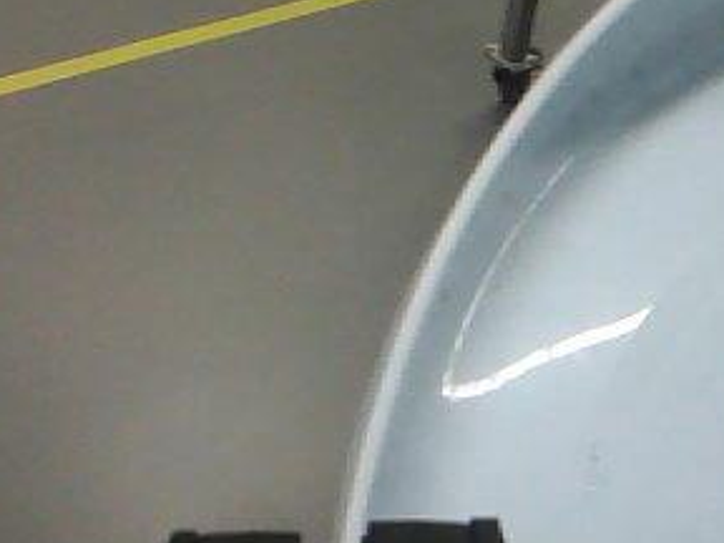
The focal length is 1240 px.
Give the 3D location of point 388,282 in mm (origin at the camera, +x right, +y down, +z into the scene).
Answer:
(40, 17, 1881)

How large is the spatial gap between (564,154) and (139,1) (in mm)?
2472

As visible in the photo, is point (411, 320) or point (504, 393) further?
point (504, 393)

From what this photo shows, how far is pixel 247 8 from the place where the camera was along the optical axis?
253.2cm

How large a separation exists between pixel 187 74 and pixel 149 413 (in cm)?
87.9

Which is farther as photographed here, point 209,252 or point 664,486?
point 209,252

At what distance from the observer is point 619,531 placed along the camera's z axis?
153mm

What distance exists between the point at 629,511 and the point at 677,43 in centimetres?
5.8

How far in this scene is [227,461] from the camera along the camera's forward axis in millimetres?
1586

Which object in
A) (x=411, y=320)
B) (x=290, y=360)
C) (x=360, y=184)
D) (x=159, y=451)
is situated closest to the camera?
(x=411, y=320)

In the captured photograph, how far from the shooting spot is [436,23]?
2541 mm

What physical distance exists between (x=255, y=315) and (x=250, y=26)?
2.863 feet

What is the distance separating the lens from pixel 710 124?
16.2 cm

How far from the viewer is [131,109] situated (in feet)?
7.236

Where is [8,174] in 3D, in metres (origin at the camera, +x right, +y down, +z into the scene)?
(-0.578, -0.159, 2.020)

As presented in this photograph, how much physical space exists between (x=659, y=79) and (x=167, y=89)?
2.163 metres

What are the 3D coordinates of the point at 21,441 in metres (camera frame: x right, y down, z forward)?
(-0.439, 0.219, 1.583)

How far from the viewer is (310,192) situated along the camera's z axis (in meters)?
2.045

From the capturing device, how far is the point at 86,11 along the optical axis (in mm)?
2474

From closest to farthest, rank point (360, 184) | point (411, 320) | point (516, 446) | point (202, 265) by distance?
point (411, 320) → point (516, 446) → point (202, 265) → point (360, 184)

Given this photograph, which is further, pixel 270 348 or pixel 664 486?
pixel 270 348

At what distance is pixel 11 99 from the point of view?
220.0cm
